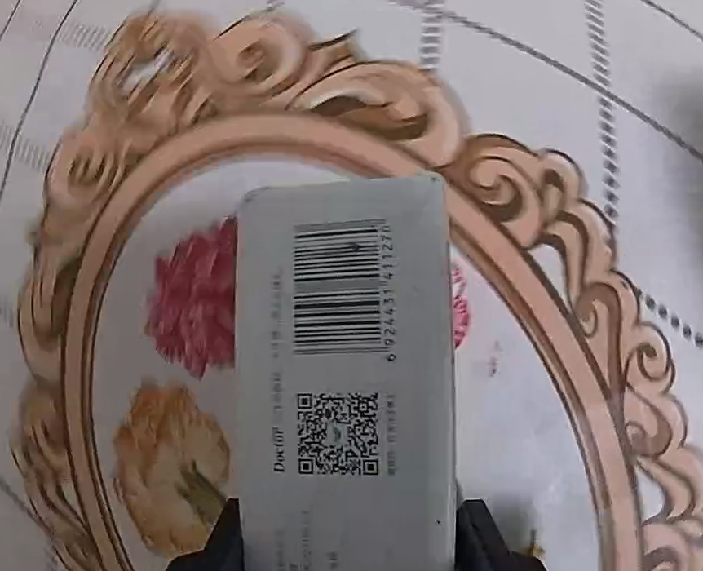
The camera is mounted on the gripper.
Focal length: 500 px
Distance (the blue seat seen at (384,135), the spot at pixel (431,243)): blue seat not found
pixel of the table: (634,71)
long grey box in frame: 1
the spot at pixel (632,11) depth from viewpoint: 6.6 inches
